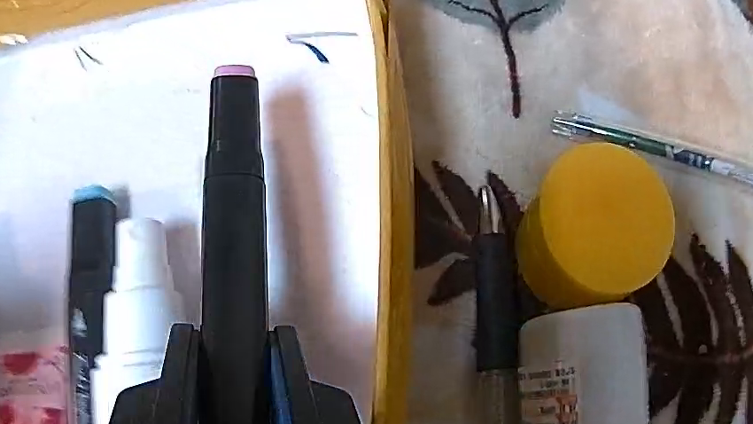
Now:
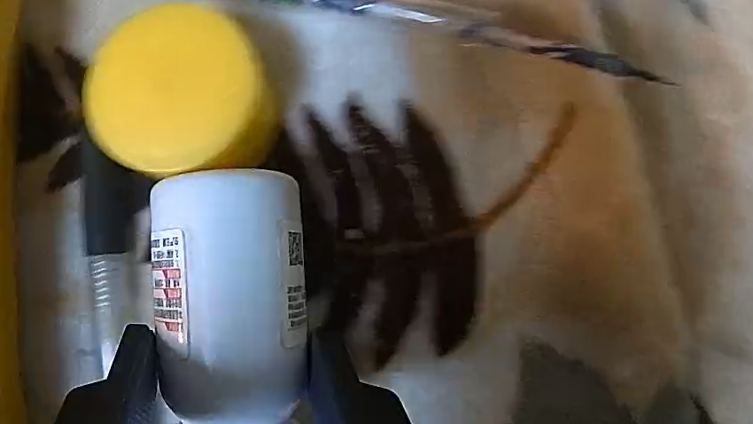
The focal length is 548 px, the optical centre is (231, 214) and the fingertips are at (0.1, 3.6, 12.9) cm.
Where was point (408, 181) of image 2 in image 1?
[732, 305]
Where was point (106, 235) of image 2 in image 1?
[507, 350]
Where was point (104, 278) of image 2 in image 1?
[502, 392]
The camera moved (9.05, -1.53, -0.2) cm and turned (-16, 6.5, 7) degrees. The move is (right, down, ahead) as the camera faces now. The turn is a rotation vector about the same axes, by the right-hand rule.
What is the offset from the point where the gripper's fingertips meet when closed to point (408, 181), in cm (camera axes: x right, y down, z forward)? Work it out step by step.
In image 1: (732, 305)
Lens distortion: too large to triangulate
Depth by eye ≈ 12.5 cm
Right of the camera ≈ 4.2 cm
Down from the camera ≈ -0.8 cm
Offset = (right, down, depth) - fingertips = (4.2, -0.8, 12.5) - (0.1, 3.6, 12.9) = (4.1, -4.4, -0.4) cm
Would the fingertips close on that exact spot? no
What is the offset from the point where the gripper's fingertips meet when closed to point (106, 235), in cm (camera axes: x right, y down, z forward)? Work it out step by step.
In image 1: (507, 350)
Lens distortion: too large to triangulate
Depth by eye ≈ 14.3 cm
Right of the camera = (x - centre x) · depth / focal length = (106 - 231) · 14.3 / 548 = -3.3 cm
Down from the camera = (y - centre y) · depth / focal length = (235 - 214) · 14.3 / 548 = 0.5 cm
Offset = (right, down, depth) - fingertips = (-3.3, 0.5, 14.3) - (0.1, 3.6, 12.9) = (-3.4, -3.1, 1.4) cm
Would the fingertips close on that exact spot? no
